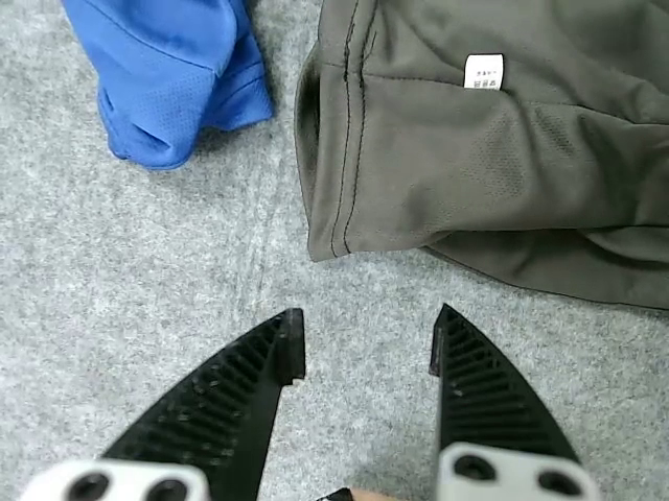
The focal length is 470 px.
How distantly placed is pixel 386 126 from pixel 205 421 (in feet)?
0.506

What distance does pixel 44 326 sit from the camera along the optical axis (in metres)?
0.250

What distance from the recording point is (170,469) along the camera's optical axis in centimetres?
7.4

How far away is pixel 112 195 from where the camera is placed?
9.39 inches

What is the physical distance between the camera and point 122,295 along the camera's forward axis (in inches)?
9.59

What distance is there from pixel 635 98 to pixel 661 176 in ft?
0.117

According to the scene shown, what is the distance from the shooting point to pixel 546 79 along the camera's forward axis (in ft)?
0.684

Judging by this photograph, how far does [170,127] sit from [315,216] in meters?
0.071

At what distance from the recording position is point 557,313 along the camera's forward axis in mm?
221

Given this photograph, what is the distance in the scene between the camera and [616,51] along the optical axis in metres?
0.206

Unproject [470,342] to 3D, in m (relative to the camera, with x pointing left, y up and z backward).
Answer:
(-0.036, -0.023, -0.114)

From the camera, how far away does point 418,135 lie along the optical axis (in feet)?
0.678

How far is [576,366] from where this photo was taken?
0.220 meters

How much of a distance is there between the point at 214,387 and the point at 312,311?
0.139 meters

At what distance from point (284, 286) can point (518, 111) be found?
0.432ft

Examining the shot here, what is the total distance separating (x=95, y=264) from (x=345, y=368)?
0.451 ft

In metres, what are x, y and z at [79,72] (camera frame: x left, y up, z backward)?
(0.118, 0.085, -0.234)

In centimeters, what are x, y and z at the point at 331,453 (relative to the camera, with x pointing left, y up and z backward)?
(-0.6, -10.6, -24.3)
